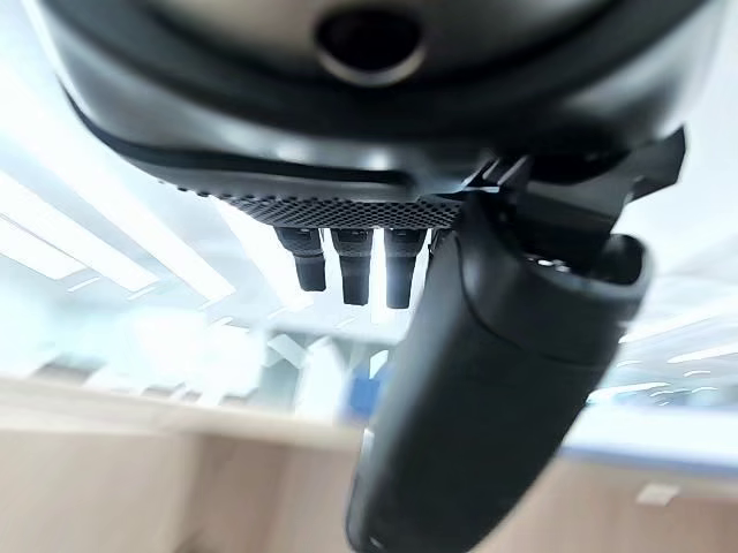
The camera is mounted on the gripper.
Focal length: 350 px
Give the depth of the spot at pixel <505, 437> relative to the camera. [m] Approximately 0.072 m
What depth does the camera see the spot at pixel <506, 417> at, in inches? Approximately 2.7 in
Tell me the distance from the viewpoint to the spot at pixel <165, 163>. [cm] Approximately 6.2 cm
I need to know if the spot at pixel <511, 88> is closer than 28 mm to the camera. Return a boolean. False
